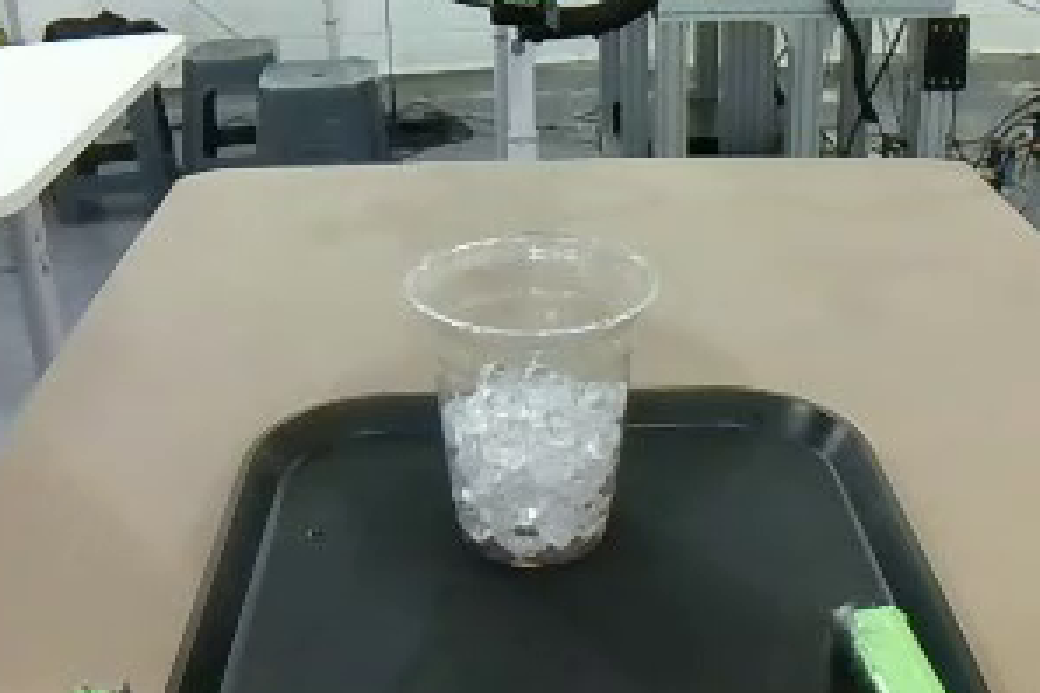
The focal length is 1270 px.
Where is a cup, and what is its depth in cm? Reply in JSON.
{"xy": [502, 341], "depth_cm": 41.9}
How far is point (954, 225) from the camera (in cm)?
78.4
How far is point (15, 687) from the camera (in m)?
0.418
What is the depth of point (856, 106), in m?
2.438
